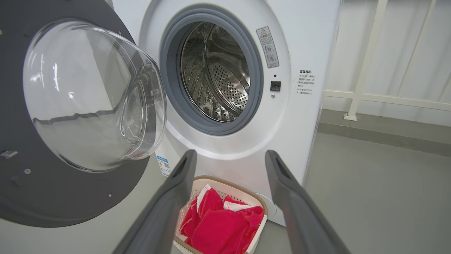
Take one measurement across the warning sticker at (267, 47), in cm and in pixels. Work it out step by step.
Actual size ~ 8.5 cm
Edge pixels: (262, 28), (274, 67)
Size in pixels = sqrt((274 - 262)**2 + (67 - 28)**2) = 41 px
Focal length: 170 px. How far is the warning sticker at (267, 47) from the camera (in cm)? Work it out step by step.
Distance from the camera = focal length * actual size / size in pixels = 170 * 8.5 / 41 = 35.2 cm
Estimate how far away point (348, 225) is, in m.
0.61
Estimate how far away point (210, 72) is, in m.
0.89
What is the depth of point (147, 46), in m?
0.55
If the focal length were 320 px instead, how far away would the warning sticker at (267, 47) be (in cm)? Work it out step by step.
Distance from the camera = focal length * actual size / size in pixels = 320 * 8.5 / 41 = 66.3 cm
